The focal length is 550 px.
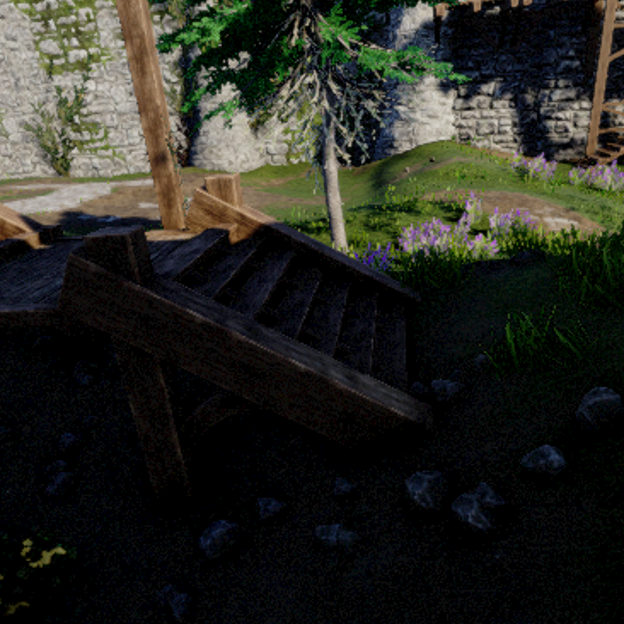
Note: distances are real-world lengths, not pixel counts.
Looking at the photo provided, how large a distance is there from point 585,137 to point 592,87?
189cm

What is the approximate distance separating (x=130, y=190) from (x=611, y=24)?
2025cm

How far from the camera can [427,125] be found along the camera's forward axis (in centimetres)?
2529

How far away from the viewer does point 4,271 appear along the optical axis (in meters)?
6.22

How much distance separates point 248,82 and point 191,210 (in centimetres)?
456

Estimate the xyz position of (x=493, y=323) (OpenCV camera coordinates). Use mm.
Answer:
(1862, 149, 5668)

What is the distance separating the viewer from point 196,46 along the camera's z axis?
28.2 metres

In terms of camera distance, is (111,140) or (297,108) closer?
(297,108)

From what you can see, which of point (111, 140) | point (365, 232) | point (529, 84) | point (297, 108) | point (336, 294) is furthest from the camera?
point (111, 140)

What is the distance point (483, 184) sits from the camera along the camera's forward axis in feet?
58.0

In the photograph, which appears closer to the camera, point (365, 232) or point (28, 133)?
point (365, 232)

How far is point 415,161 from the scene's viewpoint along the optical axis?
23272 millimetres

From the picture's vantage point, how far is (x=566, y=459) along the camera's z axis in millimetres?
3132

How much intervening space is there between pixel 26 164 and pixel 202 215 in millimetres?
30003

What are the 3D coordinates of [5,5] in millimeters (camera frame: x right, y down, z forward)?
(-15344, -15013, 29510)

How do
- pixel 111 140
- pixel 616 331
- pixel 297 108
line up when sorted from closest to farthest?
pixel 616 331, pixel 297 108, pixel 111 140

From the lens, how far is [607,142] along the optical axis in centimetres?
2447

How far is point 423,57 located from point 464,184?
9036 millimetres

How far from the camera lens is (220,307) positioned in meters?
4.52

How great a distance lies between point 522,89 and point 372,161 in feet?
23.1

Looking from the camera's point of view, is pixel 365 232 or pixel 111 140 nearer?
pixel 365 232

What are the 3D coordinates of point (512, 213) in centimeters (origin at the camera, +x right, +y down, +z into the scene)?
(461, -215, 1309)

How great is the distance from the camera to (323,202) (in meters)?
22.8
